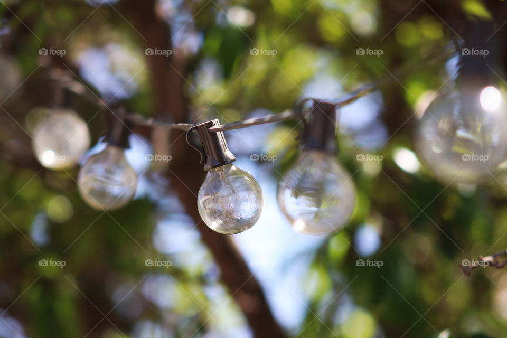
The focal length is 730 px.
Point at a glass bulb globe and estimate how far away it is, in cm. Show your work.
Position in the image: (317, 194)
Edge pixels: (312, 150), (320, 234)
Apparent size = sqrt((320 - 312)**2 + (234 - 150)**2) = 84 px
Actual size ~ 4.3 cm
Depth = focal length * actual size / apparent size = 730 * 4.3 / 84 = 37.4 cm
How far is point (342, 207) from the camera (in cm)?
38.1
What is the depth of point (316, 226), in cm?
37.5
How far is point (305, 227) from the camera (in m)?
0.37
